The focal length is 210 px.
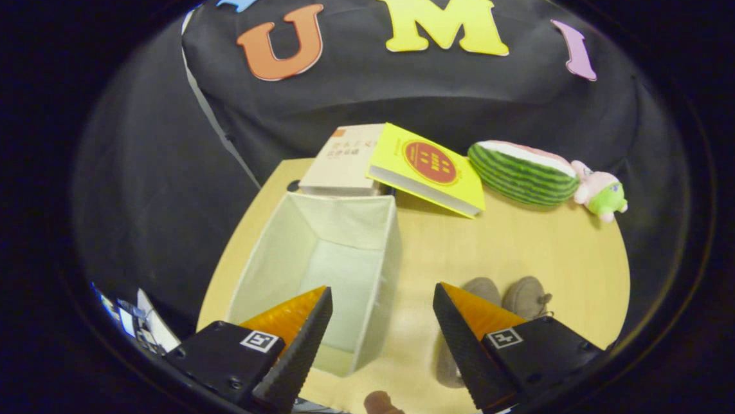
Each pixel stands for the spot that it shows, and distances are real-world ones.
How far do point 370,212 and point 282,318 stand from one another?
23.8cm

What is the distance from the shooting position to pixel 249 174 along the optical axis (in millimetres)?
893

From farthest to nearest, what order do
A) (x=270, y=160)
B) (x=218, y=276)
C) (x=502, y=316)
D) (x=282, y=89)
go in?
(x=270, y=160)
(x=282, y=89)
(x=218, y=276)
(x=502, y=316)

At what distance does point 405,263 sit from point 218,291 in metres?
0.48

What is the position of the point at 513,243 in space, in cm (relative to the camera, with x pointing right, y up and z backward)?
(31.1, -9.1, -35.7)

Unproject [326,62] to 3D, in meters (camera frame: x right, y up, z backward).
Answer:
(-0.127, 0.484, -0.450)

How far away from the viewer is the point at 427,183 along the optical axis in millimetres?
379

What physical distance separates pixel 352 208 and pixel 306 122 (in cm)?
50.6

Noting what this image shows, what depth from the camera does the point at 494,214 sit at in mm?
421

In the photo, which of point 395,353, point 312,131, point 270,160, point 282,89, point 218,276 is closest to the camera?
point 395,353

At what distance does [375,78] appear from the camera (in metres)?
0.48

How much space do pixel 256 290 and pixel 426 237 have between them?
0.34 m

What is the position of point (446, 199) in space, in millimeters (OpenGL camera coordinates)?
(158, 18, -395)

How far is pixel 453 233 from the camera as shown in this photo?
40.9 centimetres

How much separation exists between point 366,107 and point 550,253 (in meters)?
0.68

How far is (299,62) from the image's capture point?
17.83 inches

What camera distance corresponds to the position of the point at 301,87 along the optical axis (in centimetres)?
53.1

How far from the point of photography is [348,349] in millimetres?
274

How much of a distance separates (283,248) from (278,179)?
1.429 ft

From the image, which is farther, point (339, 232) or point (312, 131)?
point (312, 131)

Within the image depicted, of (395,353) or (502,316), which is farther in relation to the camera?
(395,353)

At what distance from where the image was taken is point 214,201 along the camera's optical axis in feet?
2.23

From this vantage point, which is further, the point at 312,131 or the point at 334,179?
the point at 312,131
